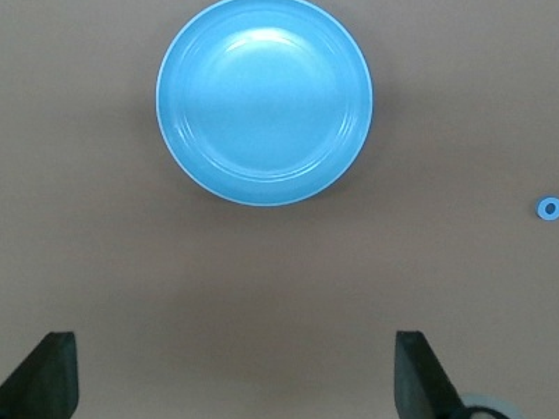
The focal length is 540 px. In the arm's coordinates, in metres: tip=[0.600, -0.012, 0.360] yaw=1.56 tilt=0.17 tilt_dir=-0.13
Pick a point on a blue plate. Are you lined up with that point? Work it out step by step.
Blue plate: pixel (264, 99)
Spot straight below the gripper: (268, 106)
Offset right in the picture: about -0.004 m
Offset up in the picture: about 0.008 m
Picture right, in the arm's axes = (cos(yaw), sin(yaw)) = (cos(1.56), sin(1.56)) = (0.011, 1.000)
Picture up, in the arm's axes = (-sin(yaw), cos(yaw)) = (-1.000, 0.011)
Move = offset right * picture right + offset up * picture up = -0.004 * (0.011, 1.000) + 0.008 * (-1.000, 0.011) = (-0.008, -0.004) m
New position = tip + move = (0.600, -0.012) + (-0.008, -0.004) = (0.592, -0.016) m
Length of the move = sqrt((-0.008)^2 + (-0.004)^2) = 0.009 m
Lined up (within 0.02 m)? 0.009 < 0.02, so yes
